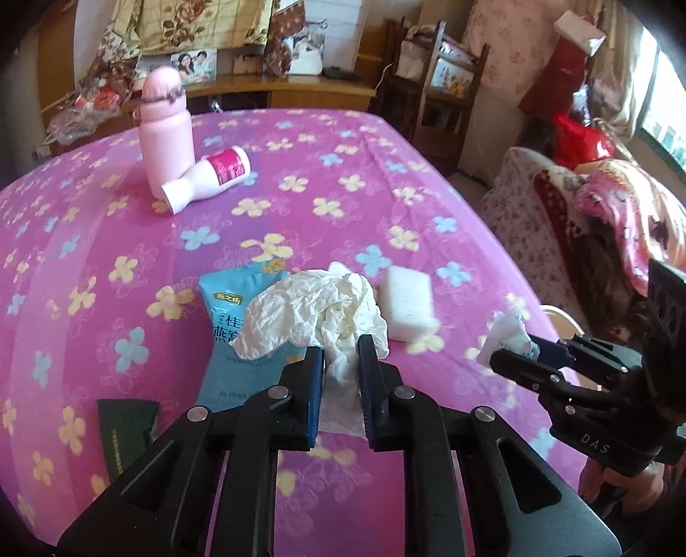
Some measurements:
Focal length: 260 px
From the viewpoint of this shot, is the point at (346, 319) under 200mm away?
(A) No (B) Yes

B

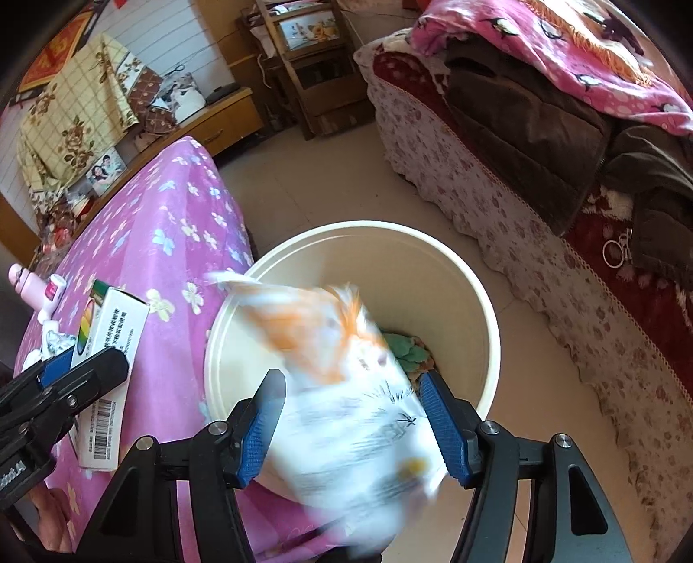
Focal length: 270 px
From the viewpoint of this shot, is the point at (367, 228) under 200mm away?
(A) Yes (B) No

B

